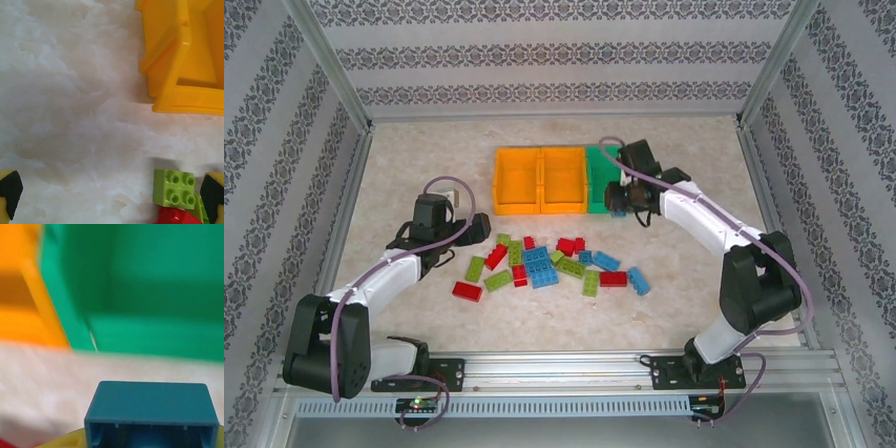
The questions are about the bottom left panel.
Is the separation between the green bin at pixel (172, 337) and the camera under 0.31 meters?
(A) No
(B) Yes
B
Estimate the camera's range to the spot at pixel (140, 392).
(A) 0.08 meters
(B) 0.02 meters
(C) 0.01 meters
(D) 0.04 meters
A
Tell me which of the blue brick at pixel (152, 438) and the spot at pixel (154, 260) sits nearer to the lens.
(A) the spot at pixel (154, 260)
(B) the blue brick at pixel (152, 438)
B
